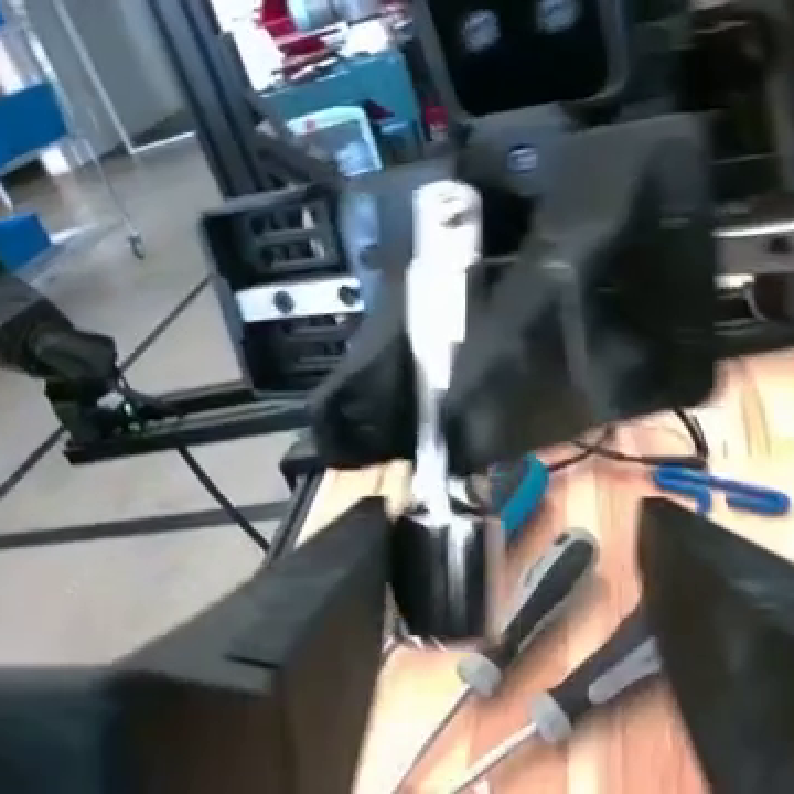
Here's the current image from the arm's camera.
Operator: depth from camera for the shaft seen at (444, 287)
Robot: 4.7 inches
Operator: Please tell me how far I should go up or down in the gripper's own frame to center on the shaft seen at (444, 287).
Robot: up: 1.2 inches
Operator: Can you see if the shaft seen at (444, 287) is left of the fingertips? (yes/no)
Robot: yes
